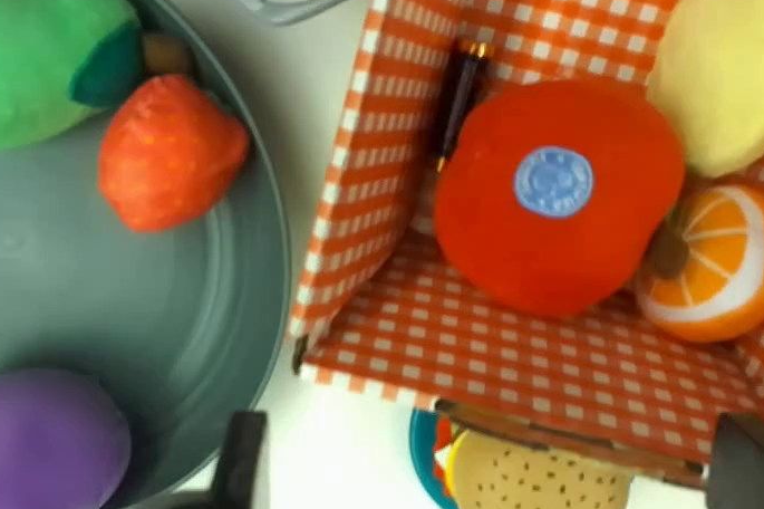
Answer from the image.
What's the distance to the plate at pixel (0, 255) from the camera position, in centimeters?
35.5 centimeters.

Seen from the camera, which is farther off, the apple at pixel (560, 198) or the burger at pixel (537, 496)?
The burger.

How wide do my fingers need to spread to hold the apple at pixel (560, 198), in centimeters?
6.9 centimeters.

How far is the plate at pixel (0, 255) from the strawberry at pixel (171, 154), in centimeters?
11.8 centimeters.

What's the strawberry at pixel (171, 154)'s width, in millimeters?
46 millimeters.

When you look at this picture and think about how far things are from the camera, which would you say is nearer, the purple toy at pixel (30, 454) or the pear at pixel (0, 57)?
The pear.

